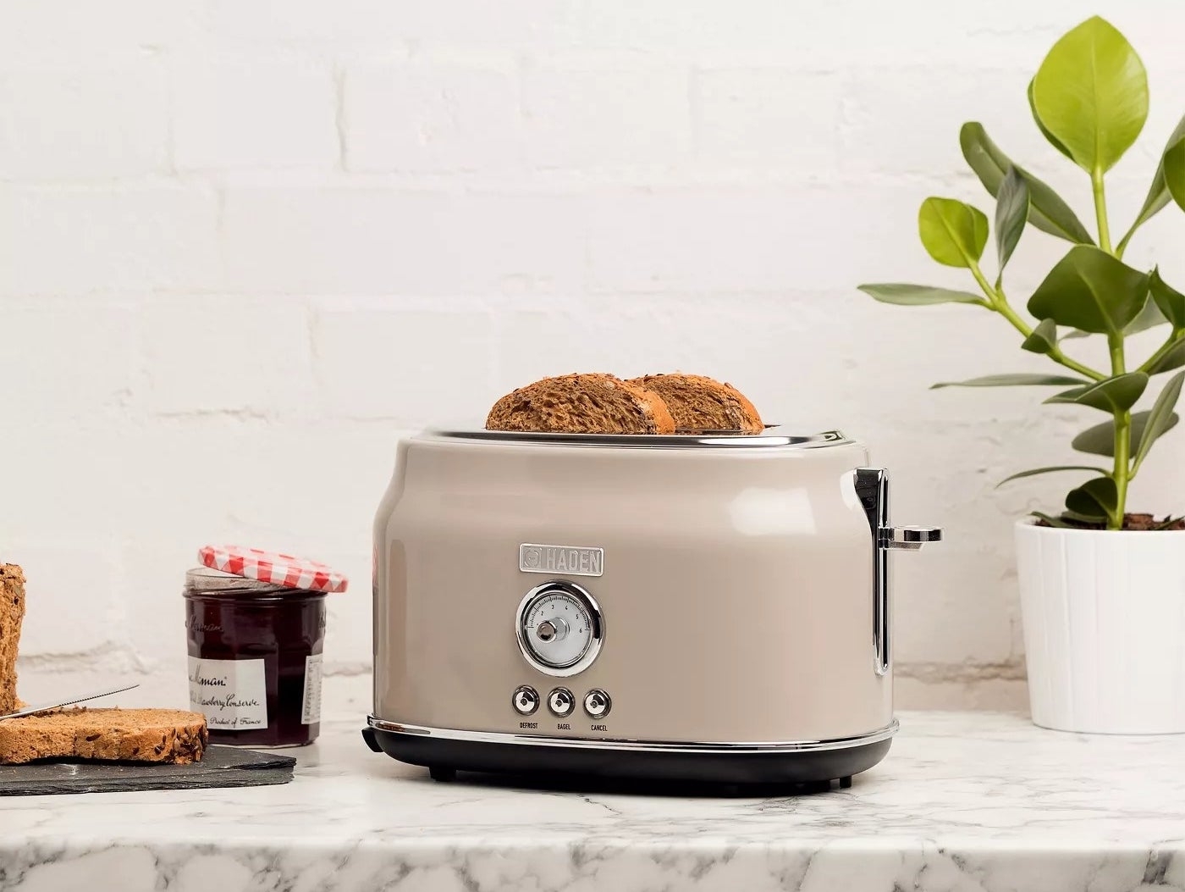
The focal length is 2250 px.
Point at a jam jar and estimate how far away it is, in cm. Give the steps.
Location: (255, 655)
Endpoints: (234, 562), (276, 745)
Size in pixels = √((276 − 234)² + (745 − 562)²) = 188 px
Physical size ≈ 11.1 cm
Depth = focal length × physical size ÷ size in pixels = 2250 × 11.1 ÷ 188 = 132.8 cm
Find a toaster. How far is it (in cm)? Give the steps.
Location: (637, 605)
Endpoints: (377, 601), (889, 610)
Size in pixels = √((889 − 377)² + (610 − 601)²) = 512 px
Physical size ≈ 27.5 cm
Depth = focal length × physical size ÷ size in pixels = 2250 × 27.5 ÷ 512 = 120.8 cm
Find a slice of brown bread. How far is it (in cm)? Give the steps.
Location: (583, 407)
Endpoints: (491, 409), (669, 412)
Size in pixels = √((669 − 491)² + (412 − 409)²) = 178 px
Physical size ≈ 10.0 cm
Depth = focal length × physical size ÷ size in pixels = 2250 × 10.0 ÷ 178 = 126.4 cm
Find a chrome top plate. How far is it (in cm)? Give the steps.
Location: (642, 439)
Endpoints: (422, 435), (849, 442)
Size in pixels = √((849 − 422)² + (442 − 435)²) = 427 px
Physical size ≈ 23.0 cm
Depth = focal length × physical size ÷ size in pixels = 2250 × 23.0 ÷ 427 = 121.2 cm
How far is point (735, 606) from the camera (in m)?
1.189
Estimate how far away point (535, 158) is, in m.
1.569
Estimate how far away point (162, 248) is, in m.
1.573
